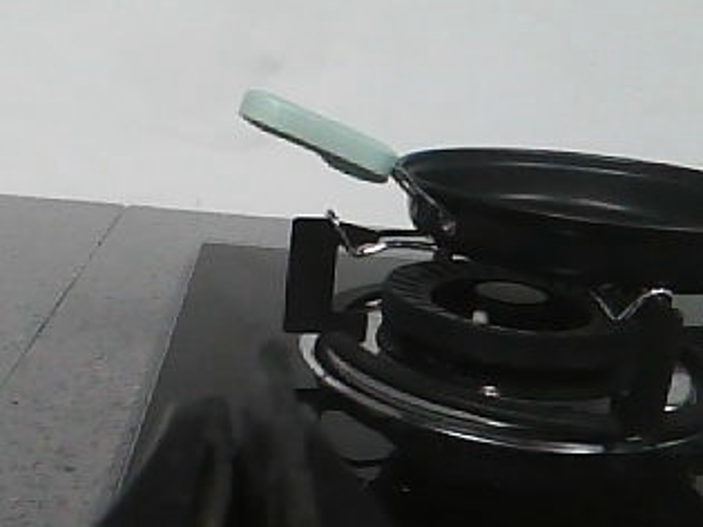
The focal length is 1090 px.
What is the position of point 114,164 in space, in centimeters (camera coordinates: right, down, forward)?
(-16.2, -6.8, 73.8)

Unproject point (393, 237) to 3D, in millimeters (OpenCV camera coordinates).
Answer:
(17, -11, 458)

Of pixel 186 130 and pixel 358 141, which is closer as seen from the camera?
pixel 358 141

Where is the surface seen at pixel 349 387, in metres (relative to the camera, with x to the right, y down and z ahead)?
(-0.001, 0.049, 0.439)

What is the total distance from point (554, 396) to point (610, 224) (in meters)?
0.08

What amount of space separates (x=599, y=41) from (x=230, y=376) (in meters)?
0.40

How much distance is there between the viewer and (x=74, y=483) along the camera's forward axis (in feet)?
1.18

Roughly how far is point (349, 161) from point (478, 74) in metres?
0.35

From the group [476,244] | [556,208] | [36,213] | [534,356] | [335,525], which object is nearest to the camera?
[335,525]

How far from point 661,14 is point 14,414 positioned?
0.51 m

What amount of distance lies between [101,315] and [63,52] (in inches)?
10.38

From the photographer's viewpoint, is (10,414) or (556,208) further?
(556,208)

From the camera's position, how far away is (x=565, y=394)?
0.43 m

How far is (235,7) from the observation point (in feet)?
2.33

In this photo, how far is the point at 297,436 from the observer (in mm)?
112

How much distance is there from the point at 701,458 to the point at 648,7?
1.273 feet

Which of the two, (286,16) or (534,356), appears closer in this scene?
(534,356)

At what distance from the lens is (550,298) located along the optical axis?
1.500 ft

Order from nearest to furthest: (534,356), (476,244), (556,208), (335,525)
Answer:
(335,525) < (476,244) < (534,356) < (556,208)

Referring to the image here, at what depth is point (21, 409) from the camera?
40.9 centimetres

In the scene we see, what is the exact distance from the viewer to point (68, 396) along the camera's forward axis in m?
0.43

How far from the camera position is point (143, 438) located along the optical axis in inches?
16.07

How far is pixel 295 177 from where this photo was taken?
747mm
